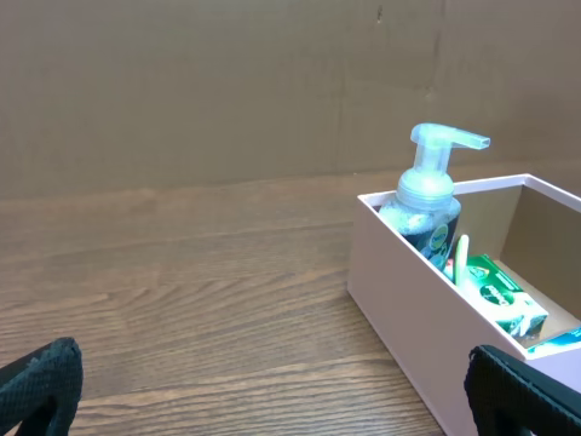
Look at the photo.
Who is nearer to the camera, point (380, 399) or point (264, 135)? point (380, 399)
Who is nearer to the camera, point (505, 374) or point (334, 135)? point (505, 374)
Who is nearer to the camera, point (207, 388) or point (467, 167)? point (207, 388)
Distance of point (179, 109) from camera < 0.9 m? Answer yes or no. yes
